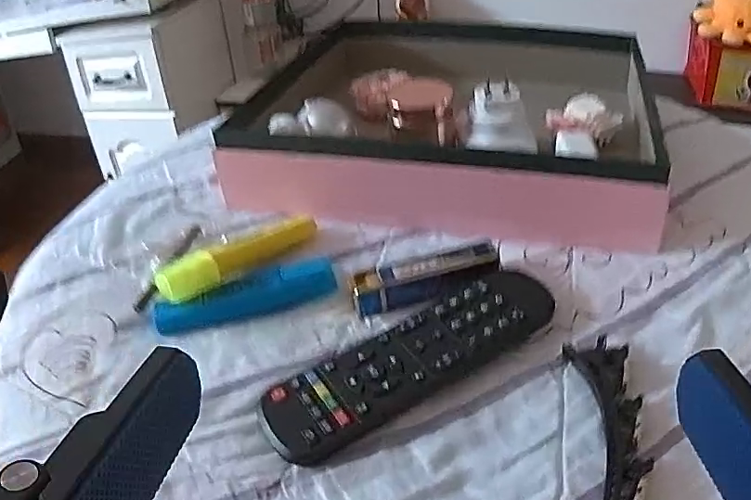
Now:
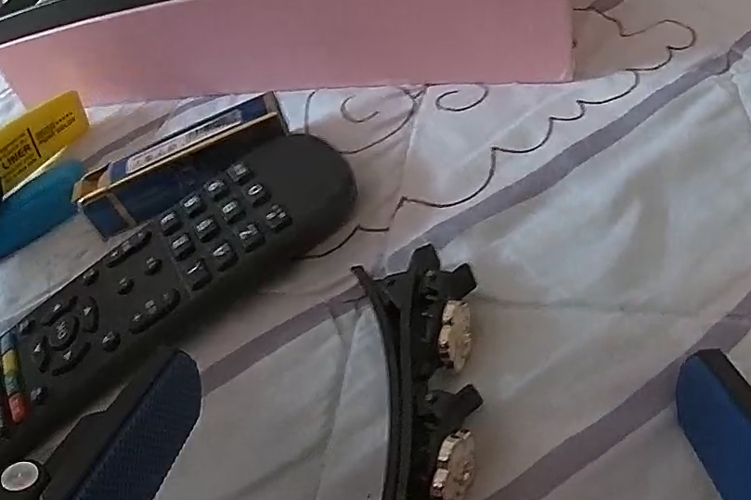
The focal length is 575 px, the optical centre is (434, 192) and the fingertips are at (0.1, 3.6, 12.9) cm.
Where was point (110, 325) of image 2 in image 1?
[416, 368]
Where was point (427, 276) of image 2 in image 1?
[608, 349]
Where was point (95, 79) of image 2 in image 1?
[320, 201]
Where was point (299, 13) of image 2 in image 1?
[495, 191]
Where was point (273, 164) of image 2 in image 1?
[503, 285]
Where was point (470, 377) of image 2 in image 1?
[634, 394]
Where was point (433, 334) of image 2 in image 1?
[618, 376]
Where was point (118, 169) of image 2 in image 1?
[385, 274]
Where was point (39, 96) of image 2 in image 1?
[248, 199]
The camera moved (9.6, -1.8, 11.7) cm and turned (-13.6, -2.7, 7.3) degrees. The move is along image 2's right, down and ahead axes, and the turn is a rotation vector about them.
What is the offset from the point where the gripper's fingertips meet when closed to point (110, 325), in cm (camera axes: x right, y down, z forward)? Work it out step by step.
In image 1: (416, 368)
Lens distortion: too large to triangulate
Depth by eye ~ 13.3 cm
Right of the camera ~ -8.6 cm
Down from the camera ~ 3.5 cm
Offset = (right, down, depth) - fingertips = (-8.6, 3.5, 13.3) - (0.1, 3.6, 12.9) = (-8.7, -0.1, 0.4) cm
Between the fingers? no
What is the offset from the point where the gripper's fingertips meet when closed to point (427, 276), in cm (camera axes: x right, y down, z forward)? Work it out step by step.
In image 1: (608, 349)
Lens distortion: too large to triangulate
Depth by eye ~ 13.0 cm
Right of the camera = (x - centre x) * depth / focal length = (427 - 434) * 13.0 / 575 = -0.2 cm
Down from the camera = (y - centre y) * depth / focal length = (276 - 192) * 13.0 / 575 = 1.9 cm
Offset = (right, down, depth) - fingertips = (-0.2, 1.9, 13.0) - (0.1, 3.6, 12.9) = (-0.3, -1.7, 0.1) cm
Between the fingers? maybe
